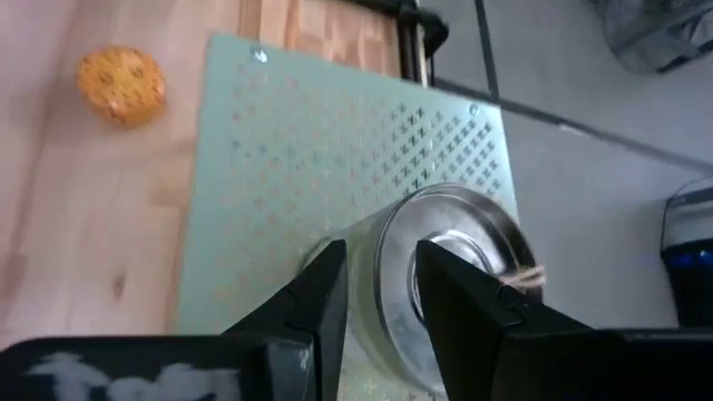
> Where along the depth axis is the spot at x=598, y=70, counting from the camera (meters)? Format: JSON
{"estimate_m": 2.454}
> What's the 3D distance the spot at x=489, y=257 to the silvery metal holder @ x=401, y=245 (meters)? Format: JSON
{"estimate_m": 0.042}
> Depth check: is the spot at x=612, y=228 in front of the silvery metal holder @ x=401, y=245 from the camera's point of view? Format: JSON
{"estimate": false}
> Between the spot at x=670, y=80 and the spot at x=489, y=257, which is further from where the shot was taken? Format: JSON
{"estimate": "spot at x=670, y=80"}
